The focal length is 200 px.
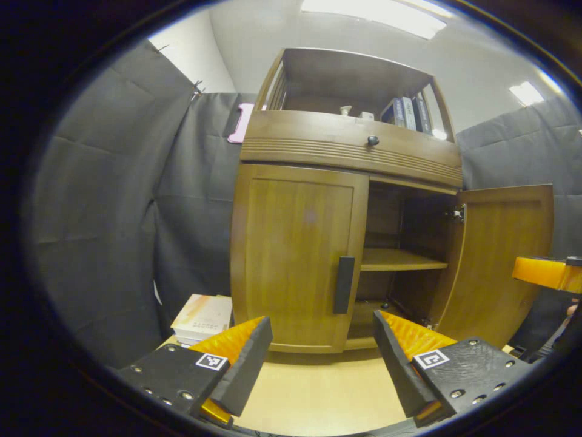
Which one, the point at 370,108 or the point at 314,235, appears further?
the point at 370,108

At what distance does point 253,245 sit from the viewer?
421mm

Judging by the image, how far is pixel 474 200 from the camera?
322 millimetres

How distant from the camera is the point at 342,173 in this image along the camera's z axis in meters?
0.405

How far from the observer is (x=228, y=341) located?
0.103 meters

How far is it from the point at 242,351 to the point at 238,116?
1.239 metres

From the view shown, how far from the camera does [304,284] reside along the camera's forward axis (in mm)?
416

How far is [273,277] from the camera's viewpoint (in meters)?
0.420

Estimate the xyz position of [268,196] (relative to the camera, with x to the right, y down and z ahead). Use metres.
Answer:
(-0.049, -0.053, 0.416)

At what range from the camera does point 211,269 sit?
0.929m

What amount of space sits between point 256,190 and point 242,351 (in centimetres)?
36.6

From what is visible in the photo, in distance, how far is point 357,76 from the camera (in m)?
0.560

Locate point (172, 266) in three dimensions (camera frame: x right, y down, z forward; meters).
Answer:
(-0.664, 0.289, 0.891)

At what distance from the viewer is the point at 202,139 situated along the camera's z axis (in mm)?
957

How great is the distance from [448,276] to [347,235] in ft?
1.160

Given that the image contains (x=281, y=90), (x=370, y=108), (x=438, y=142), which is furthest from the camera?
(x=370, y=108)

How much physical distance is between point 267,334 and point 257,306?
1.057 ft

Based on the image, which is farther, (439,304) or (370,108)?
(370,108)

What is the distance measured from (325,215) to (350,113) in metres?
0.689

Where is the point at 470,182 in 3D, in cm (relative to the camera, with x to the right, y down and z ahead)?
(116.4, -28.6, 84.4)

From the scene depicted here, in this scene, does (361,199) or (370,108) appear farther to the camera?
(370,108)

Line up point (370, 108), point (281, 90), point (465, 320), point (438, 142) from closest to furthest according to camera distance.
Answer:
point (465, 320) → point (438, 142) → point (281, 90) → point (370, 108)

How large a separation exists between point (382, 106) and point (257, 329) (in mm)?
1063
